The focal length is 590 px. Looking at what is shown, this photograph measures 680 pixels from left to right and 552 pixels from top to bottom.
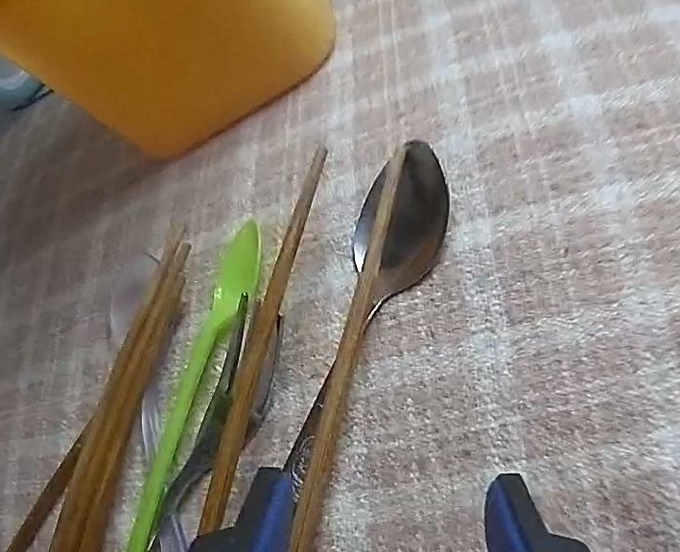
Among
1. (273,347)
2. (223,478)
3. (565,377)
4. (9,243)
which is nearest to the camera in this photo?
(565,377)

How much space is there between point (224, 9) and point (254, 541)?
0.209 meters

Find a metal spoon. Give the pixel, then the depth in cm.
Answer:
[402,229], 19.3 cm

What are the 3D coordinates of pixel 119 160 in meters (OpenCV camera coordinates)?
(-0.130, -0.069, 0.326)

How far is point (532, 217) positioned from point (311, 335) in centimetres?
8.4

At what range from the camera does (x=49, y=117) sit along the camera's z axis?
1.404ft

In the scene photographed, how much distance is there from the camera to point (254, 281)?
21.6 cm

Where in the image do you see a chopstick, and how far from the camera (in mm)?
[345,354], 178 mm

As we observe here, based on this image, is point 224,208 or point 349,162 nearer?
point 349,162

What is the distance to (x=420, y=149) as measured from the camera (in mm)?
196

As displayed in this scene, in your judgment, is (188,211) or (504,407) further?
(188,211)

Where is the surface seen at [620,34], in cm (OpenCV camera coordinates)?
(10.6, -9.6, 19.6)

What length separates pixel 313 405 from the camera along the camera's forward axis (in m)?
0.184

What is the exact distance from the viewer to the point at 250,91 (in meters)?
0.266

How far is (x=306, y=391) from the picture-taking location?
19.2 centimetres

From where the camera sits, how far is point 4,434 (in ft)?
0.900

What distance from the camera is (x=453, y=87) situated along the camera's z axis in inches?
8.77

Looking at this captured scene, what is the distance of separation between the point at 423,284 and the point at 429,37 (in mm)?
123

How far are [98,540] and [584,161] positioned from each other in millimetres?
229
